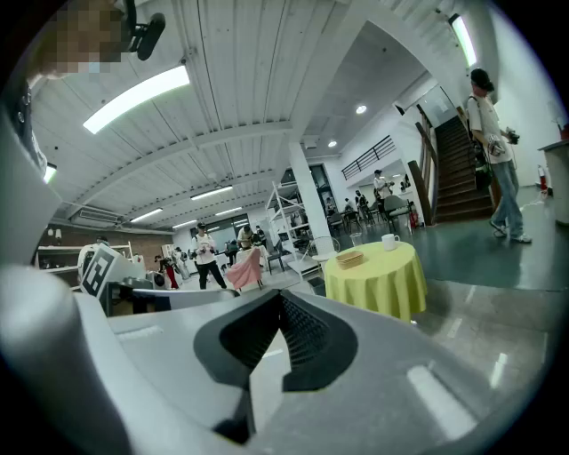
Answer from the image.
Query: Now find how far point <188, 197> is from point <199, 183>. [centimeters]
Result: ~59.8cm
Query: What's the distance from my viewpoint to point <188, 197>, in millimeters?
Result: 3406mm or so.
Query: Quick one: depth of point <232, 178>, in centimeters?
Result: Point <232, 178> sits about 360.2cm away.
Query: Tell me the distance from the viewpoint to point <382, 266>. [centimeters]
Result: Depth: 59.7cm.
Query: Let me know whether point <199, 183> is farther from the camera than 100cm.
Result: Yes
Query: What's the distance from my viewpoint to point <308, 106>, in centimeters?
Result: 155.9cm.
